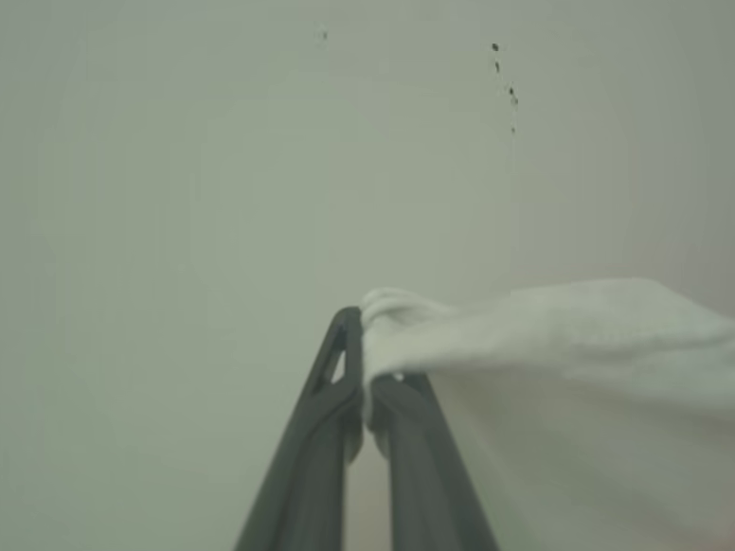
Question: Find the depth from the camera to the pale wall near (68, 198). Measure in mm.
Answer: It's 319 mm away.

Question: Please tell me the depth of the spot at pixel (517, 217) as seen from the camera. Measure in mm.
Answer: Its depth is about 241 mm.

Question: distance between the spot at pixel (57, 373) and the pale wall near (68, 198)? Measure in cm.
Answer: I'd say 13.7 cm.

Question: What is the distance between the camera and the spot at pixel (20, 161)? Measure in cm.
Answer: It's roughly 32.8 cm from the lens.

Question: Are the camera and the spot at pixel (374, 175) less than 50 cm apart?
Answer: Yes

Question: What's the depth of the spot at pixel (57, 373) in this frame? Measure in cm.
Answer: I'd estimate 23.8 cm.

